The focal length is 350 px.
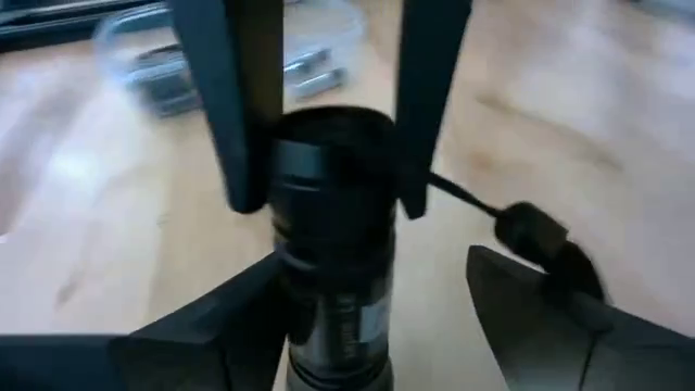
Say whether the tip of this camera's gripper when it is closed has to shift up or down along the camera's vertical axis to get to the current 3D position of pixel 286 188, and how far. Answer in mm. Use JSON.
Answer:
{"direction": "up", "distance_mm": 21}

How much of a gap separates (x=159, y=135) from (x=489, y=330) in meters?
0.272

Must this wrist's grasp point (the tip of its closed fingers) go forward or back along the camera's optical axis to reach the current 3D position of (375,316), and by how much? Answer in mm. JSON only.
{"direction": "back", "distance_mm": 27}

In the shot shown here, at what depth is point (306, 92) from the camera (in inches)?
11.52

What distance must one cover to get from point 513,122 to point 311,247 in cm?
22.6

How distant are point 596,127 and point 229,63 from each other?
259 millimetres

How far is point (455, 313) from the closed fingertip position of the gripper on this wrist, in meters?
0.066

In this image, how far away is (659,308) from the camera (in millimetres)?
149

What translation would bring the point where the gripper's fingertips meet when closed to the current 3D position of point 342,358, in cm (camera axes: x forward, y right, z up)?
(-2.5, -1.2, -2.0)

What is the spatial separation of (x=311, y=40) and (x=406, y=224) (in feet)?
0.867

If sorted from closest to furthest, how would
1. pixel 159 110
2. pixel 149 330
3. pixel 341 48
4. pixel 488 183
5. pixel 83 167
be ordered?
1. pixel 149 330
2. pixel 488 183
3. pixel 83 167
4. pixel 159 110
5. pixel 341 48

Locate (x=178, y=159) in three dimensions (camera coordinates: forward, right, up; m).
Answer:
(0.249, -0.122, 0.028)

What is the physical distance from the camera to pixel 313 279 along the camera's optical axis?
0.075 m

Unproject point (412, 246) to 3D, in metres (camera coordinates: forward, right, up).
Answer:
(0.181, 0.032, -0.025)

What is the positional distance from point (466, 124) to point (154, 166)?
0.222 m

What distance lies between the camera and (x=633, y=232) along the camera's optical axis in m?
0.176

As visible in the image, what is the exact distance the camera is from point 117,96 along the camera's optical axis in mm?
322

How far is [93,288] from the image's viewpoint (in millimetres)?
178

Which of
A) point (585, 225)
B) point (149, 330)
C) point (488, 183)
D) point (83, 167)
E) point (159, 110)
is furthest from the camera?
point (159, 110)

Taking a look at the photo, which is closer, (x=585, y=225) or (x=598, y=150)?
(x=585, y=225)

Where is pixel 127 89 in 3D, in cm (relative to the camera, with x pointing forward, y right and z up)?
(27.0, -17.3, 8.4)

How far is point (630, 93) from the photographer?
0.860 feet

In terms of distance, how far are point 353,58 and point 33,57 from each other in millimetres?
377

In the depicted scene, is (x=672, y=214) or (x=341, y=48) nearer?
(x=672, y=214)

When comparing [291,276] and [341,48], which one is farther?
[341,48]

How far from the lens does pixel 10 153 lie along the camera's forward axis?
0.270 metres

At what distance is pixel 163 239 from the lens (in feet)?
0.649
